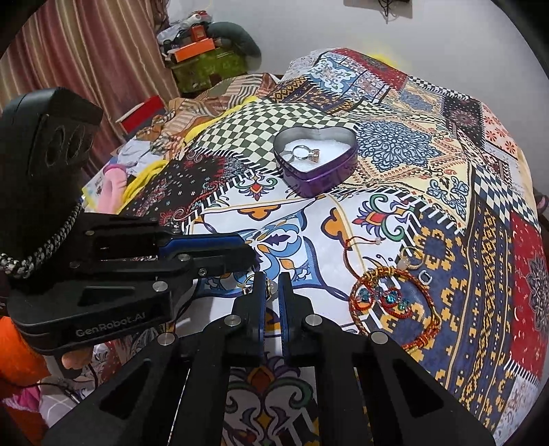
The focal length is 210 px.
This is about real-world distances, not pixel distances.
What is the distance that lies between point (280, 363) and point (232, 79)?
49.10 inches

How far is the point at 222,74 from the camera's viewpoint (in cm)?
126.7

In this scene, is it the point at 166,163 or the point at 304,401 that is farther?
the point at 166,163

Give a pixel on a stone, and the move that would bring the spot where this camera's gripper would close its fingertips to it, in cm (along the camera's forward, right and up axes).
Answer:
(315,155), offset (8.9, 5.2, 11.4)

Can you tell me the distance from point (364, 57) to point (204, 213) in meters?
0.726

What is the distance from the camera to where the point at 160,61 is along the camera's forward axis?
116.4 cm

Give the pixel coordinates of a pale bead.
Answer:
(269,286)

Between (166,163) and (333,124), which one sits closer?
(333,124)

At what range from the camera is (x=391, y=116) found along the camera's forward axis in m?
0.285

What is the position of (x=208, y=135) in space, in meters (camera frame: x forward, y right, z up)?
(0.349, -0.108, 0.166)

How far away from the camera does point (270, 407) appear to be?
76 mm

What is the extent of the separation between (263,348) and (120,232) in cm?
11.0

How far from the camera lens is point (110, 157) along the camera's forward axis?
127.3 cm

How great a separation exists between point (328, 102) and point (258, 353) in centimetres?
46.4

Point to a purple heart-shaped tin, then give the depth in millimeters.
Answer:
[316,178], 202 millimeters

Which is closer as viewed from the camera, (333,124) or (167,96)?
(333,124)

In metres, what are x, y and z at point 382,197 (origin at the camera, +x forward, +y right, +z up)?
(0.163, 0.099, 0.025)

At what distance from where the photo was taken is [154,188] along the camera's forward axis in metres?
0.346

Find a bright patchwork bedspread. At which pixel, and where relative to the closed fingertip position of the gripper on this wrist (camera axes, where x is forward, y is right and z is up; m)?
[395,144], offset (0.100, 0.168, 0.145)

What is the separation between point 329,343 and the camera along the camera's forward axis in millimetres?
64

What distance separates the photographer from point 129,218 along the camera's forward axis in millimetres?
130
